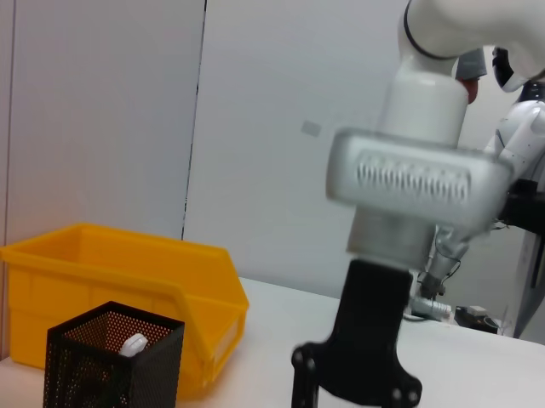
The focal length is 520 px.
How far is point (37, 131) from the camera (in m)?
0.529
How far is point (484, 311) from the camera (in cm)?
216.0
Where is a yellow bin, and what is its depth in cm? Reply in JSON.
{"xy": [66, 271], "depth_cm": 47.8}
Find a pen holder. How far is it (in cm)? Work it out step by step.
Pixel: (88, 374)
Edges: (46, 354), (180, 354)
Span in the image = 180 - 46 = 134 px
Actual span: about 9.6 cm
Depth = focal length * actual span / span in the image = 520 * 9.6 / 134 = 37.3 cm
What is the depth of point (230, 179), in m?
0.873
